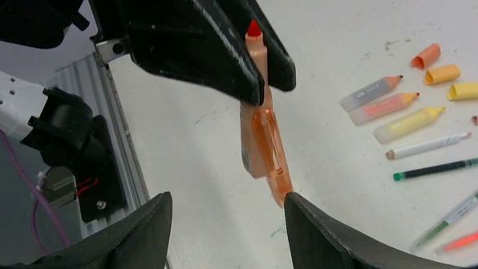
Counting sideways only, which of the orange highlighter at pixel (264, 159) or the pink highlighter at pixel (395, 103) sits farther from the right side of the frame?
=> The orange highlighter.
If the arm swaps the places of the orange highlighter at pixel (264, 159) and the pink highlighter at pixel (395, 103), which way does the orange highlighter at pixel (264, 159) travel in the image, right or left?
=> Right.
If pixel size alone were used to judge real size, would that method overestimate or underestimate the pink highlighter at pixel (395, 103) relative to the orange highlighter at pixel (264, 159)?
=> Underestimate.
